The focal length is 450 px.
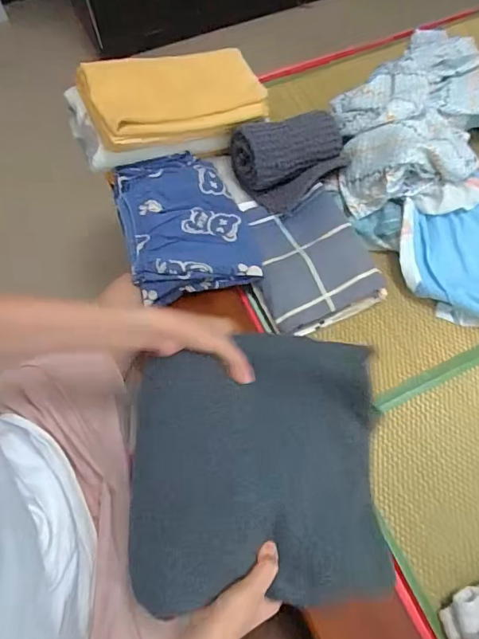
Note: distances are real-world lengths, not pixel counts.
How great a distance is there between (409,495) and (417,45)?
941 millimetres

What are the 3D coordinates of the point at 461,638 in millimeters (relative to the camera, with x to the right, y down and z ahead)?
(266, 381, 543)

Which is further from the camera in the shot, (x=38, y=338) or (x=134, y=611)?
(x=134, y=611)

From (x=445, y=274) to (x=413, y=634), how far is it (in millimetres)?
530

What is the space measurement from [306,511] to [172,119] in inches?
24.44

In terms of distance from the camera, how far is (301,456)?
0.479 meters

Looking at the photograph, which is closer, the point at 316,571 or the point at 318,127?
the point at 316,571

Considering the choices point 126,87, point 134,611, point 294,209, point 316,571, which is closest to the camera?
point 316,571

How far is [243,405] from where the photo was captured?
49.8 centimetres

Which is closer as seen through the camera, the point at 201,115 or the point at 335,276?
the point at 201,115

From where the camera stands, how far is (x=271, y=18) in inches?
77.82

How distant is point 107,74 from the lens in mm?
729

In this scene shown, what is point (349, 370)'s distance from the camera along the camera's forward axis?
1.589 feet

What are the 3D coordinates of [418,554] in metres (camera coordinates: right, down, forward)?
(0.242, 0.318, 0.615)

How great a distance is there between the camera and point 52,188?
2109 millimetres

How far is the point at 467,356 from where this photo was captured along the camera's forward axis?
29.32 inches

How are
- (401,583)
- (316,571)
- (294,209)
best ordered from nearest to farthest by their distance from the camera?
1. (316,571)
2. (401,583)
3. (294,209)

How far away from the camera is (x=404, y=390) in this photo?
0.718m

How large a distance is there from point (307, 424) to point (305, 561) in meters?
0.132

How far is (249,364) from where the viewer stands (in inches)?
19.46

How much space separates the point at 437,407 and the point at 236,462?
0.385 m

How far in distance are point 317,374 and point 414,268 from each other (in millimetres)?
377

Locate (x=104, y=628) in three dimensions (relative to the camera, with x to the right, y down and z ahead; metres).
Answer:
(-0.151, 0.346, 0.510)
